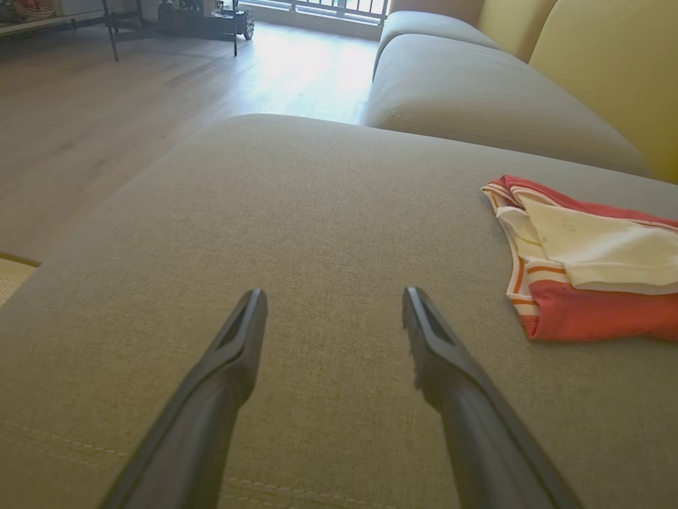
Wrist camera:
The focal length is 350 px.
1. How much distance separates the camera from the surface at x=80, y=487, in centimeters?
It's roughly 16.3 cm from the lens.
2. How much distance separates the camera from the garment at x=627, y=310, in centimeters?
It's roughly 23.2 cm from the lens.
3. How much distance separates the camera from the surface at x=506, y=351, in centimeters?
It's roughly 22.1 cm from the lens.
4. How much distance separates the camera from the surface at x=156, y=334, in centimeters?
It's roughly 20.4 cm from the lens.
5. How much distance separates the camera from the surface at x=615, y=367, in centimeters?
It's roughly 21.9 cm from the lens.
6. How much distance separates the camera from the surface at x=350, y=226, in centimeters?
It's roughly 29.0 cm from the lens.
